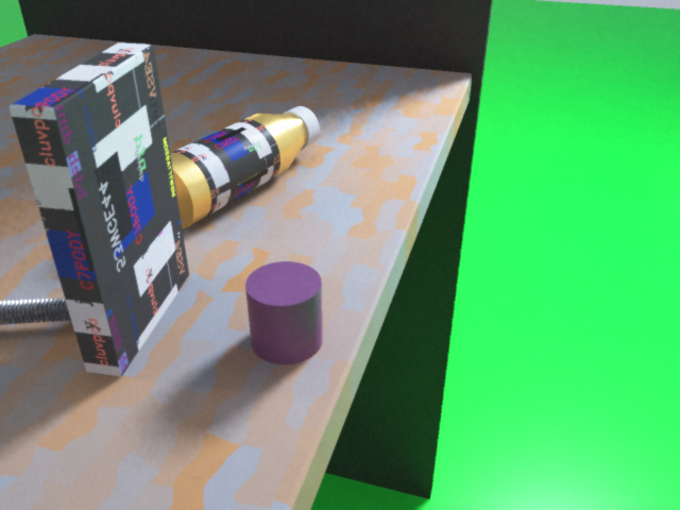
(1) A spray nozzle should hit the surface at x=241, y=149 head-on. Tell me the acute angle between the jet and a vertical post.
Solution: roughly 45°
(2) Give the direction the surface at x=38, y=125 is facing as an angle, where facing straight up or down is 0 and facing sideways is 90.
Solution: roughly 90°
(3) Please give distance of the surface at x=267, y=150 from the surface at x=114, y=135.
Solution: roughly 169 mm
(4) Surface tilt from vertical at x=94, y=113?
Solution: roughly 0°
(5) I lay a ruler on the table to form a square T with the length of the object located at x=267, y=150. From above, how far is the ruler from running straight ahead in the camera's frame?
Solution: roughly 55°
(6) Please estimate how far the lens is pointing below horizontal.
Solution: roughly 33°
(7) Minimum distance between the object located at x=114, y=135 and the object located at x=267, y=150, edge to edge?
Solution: roughly 39 mm
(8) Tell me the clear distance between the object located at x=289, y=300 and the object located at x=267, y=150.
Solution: roughly 96 mm
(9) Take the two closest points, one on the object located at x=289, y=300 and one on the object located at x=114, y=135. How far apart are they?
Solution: roughly 50 mm
